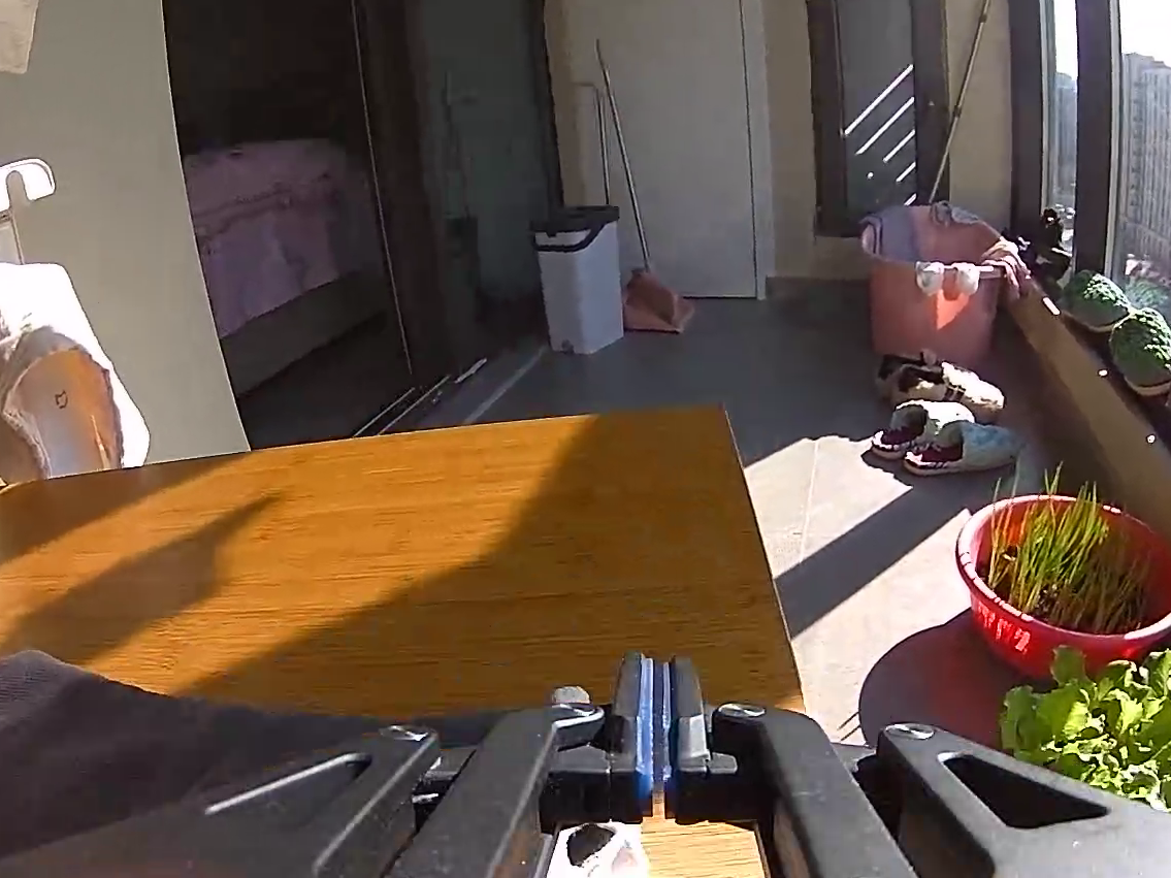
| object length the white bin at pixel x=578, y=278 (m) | 0.43 |
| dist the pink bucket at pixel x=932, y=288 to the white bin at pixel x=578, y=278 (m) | 0.94 |
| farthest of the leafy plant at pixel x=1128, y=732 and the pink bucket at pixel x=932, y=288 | pink bucket |
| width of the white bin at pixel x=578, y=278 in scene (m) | 0.24 |
